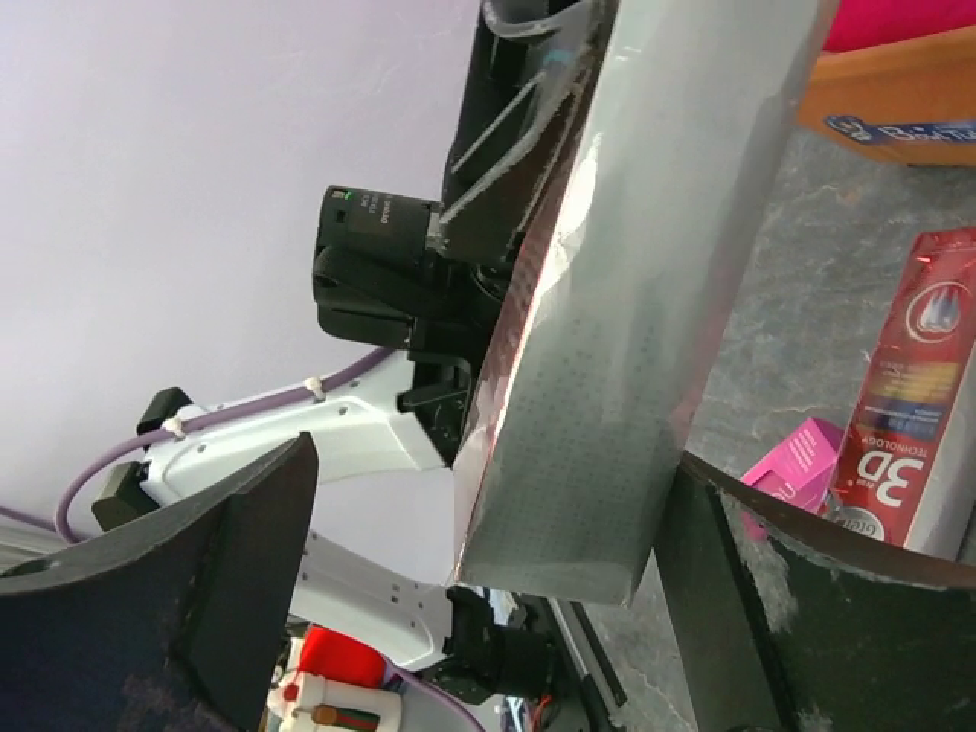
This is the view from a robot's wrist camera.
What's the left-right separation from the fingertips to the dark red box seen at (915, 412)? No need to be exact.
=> Around 23 cm right.
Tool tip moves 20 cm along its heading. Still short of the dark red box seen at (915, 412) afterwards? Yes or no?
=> no
